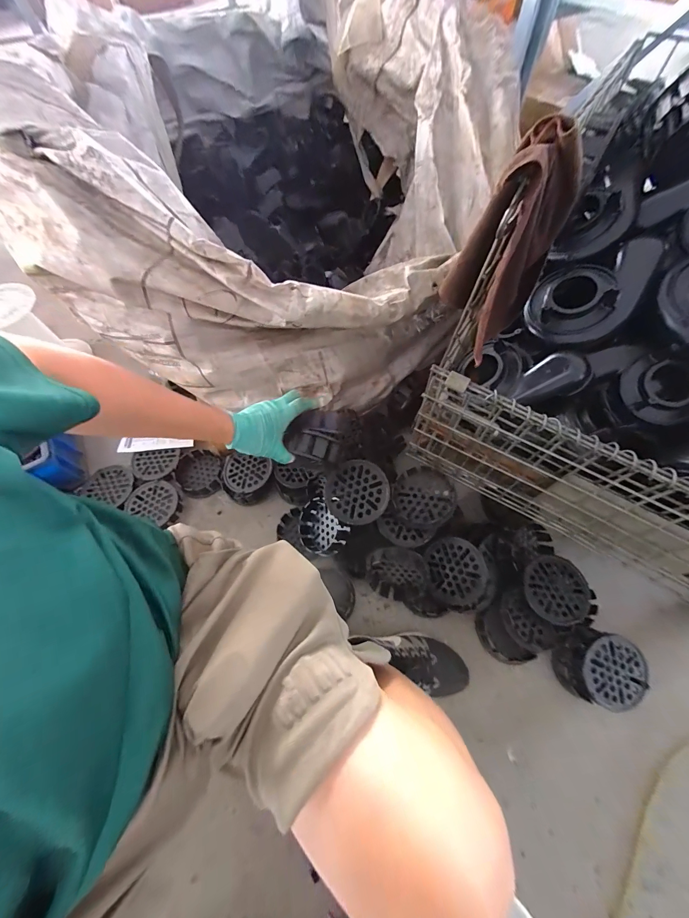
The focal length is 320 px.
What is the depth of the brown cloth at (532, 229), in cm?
40.6
